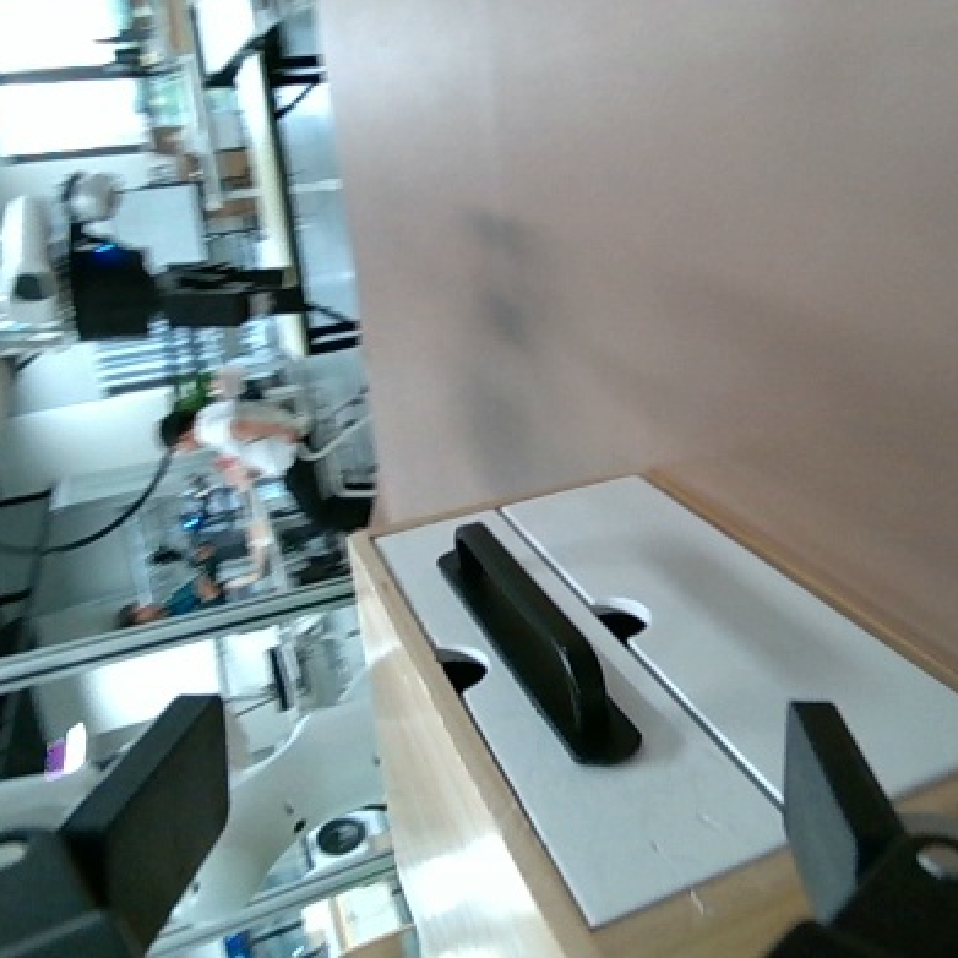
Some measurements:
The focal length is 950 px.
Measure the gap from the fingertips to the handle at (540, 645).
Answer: It measures 25 centimetres.
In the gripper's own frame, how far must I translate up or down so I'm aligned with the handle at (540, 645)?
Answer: Shift 9 centimetres down.
